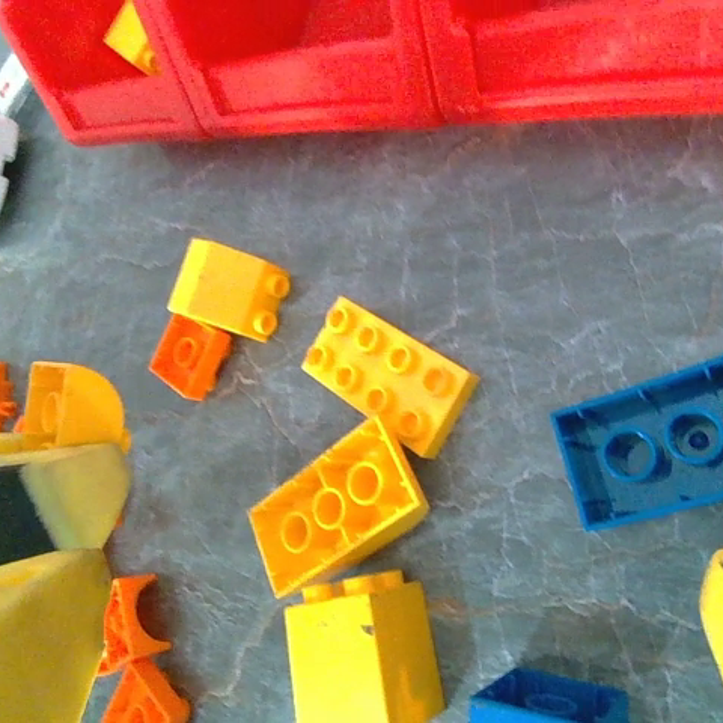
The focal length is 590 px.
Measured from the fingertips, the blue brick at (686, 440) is 9.4 cm away.
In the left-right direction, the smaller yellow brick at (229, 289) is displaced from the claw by 7.1 cm to the left.
